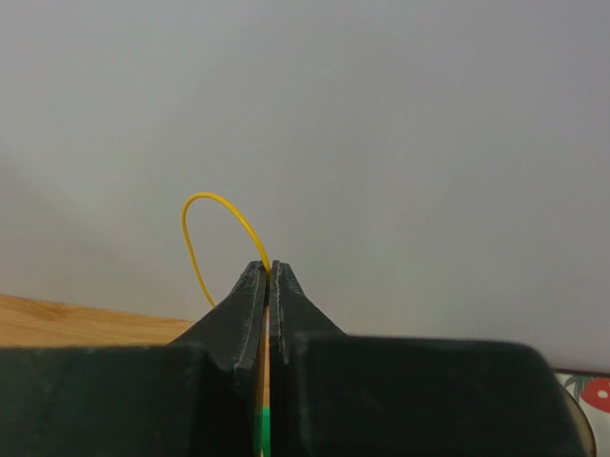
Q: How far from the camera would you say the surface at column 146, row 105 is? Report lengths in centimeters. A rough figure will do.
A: 34 cm.
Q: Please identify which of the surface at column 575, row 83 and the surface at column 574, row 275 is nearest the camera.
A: The surface at column 575, row 83.
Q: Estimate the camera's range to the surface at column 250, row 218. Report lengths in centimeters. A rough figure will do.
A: 41 cm.
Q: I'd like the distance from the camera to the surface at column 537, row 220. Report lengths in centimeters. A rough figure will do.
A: 36 cm.
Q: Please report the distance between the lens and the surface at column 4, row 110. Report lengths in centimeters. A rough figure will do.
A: 36 cm.
